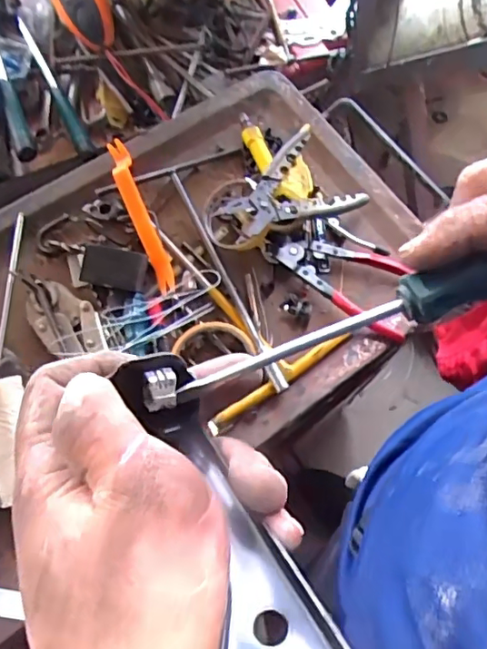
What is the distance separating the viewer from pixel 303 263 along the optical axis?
2.018 feet

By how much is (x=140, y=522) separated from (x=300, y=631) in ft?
0.189

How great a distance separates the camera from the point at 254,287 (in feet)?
2.027

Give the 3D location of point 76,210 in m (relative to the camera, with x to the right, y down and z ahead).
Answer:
(-0.192, -0.133, 0.637)

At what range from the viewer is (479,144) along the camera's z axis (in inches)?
59.13

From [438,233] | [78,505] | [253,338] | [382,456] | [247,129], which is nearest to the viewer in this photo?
[78,505]

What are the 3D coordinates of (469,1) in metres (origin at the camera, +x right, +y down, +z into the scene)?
(0.323, -0.462, 0.738)

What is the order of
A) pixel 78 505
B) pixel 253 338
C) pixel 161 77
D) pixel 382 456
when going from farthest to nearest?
pixel 161 77, pixel 253 338, pixel 382 456, pixel 78 505

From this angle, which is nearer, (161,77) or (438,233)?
(438,233)

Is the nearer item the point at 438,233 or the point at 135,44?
the point at 438,233

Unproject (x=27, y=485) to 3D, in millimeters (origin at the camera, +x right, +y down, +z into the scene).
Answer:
(-70, 52, 190)

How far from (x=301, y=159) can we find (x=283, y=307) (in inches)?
7.09

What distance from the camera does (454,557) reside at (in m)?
0.242

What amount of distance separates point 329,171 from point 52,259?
341 mm

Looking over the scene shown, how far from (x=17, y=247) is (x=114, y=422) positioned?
50.2 cm

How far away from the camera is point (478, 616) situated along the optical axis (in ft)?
0.710

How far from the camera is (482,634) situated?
0.690 feet

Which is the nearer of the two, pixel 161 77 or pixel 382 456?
pixel 382 456

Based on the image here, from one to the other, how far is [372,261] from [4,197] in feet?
1.744

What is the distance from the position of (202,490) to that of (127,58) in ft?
2.708

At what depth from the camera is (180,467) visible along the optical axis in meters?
0.171

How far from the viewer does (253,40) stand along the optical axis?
851 mm

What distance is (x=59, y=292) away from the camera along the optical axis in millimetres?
606
